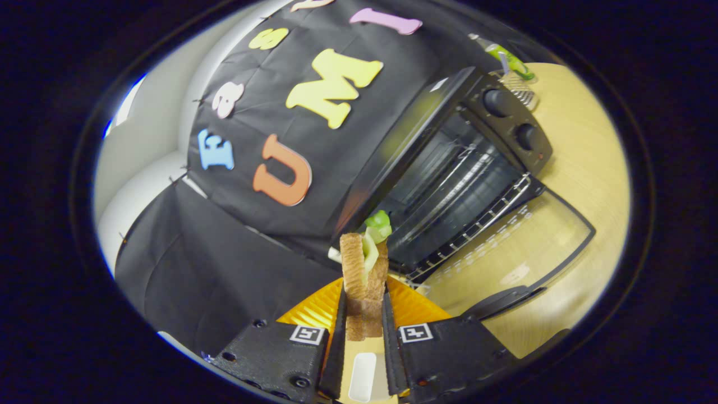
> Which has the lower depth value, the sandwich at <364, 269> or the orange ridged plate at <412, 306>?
That's the orange ridged plate.
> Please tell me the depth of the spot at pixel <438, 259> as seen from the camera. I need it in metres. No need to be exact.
Looks like 0.25 metres.
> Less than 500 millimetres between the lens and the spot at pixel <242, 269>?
no
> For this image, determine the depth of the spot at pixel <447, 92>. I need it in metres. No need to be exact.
Approximately 0.13 metres.
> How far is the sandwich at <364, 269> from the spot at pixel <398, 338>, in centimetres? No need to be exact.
Somewhere around 7 centimetres.
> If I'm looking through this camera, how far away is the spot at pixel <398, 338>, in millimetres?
63 millimetres or so.
